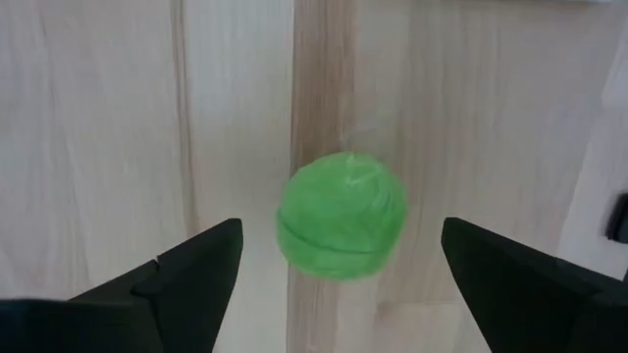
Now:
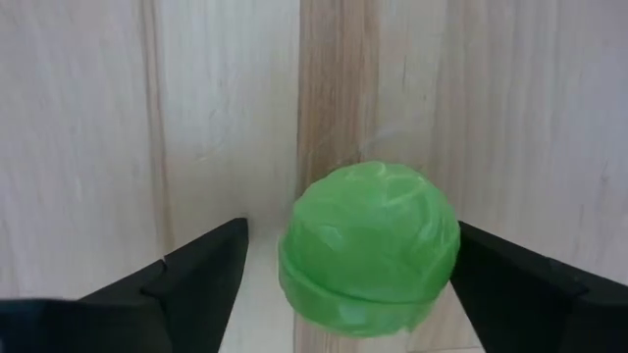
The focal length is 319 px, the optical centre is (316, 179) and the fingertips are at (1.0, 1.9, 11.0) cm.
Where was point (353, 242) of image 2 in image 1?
[324, 208]
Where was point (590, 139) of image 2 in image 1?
[523, 135]
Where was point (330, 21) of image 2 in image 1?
[316, 39]
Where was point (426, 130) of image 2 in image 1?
[392, 125]
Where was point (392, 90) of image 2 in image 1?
[365, 93]
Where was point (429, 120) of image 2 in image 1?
[394, 116]
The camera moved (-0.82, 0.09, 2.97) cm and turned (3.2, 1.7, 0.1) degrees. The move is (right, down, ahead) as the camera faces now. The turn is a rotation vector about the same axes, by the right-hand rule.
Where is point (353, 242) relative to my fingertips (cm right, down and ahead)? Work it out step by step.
In image 1: (324, 208)
Lens distortion: small
Corrected for the turn = (324, 208) rotated by (-3.2, -1.7, -0.1) degrees = (315, 226)
Disparity in x = 315 - 353 = -38 px
Pixels from centre = 315 - 316 = -1 px
Depth = (focal length * move right - pixels from centre * move ahead) / disparity = (319 * (-0.82) - (-1) * 2.97) / (-38) = (-261.58 - (-2.97)) / (-38) = -258.61 / (-38) = 6.8 cm
Right of the camera = (x - centre x) * depth / focal length = (353 - 316) * 6.8 / 319 = 0.8 cm
Down from the camera = (y - centre y) * depth / focal length = (242 - 179) * 6.8 / 319 = 1.3 cm
From the fingertips = (right, down, depth) - fingertips = (0.8, 1.3, 6.8) - (1.0, 1.9, 11.0) = (-0.2, -0.6, -4.2) cm
Between the fingers? no
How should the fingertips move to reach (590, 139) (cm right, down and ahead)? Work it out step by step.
In image 1: (523, 135)
Lens distortion: small
Corrected for the turn = (523, 135) rotated by (-3.2, -1.7, -0.1) degrees = (509, 153)
Disparity in x = 509 - 590 = -81 px
Pixels from centre = 509 - 316 = 193 px
Depth = (focal length * move right - pixels from centre * move ahead) / disparity = (319 * (-0.82) - 193 * 2.97) / (-81) = (-261.58 - 573.21) / (-81) = -834.79 / (-81) = 10.3 cm
Right of the camera: about 9.0 cm
Down from the camera: about -1.3 cm
From the fingertips = (right, down, depth) - fingertips = (9.0, -1.3, 10.3) - (1.0, 1.9, 11.0) = (8.0, -3.2, -0.7) cm
Between the fingers? no
